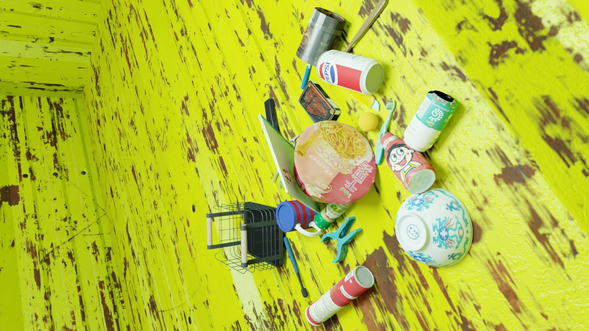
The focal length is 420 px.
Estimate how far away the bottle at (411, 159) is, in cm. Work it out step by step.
Edges: (383, 134), (428, 189)
Actual size across the view ≈ 13.1 cm
Size in the image = √((428 - 383)² + (189 - 134)²) = 71 px
Depth = focal length · actual size / size in the image = 420 · 13.1 / 71 = 77.5 cm
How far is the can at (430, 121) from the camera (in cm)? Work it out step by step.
Edges: (445, 93), (412, 148)
Actual size across the view ≈ 11.2 cm
Size in the image = √((445 - 412)² + (148 - 93)²) = 64 px
Depth = focal length · actual size / size in the image = 420 · 11.2 / 64 = 73.5 cm
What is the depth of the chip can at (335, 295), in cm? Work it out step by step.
Edges: (306, 318), (370, 271)
Actual size across the view ≈ 18.1 cm
Size in the image = √((370 - 306)² + (318 - 271)²) = 79 px
Depth = focal length · actual size / size in the image = 420 · 18.1 / 79 = 96.2 cm
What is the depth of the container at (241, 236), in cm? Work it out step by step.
Edges: (207, 236), (283, 236)
Actual size across the view ≈ 21.5 cm
Size in the image = 283 - 207 = 76 px
Depth = focal length · actual size / size in the image = 420 · 21.5 / 76 = 118.8 cm
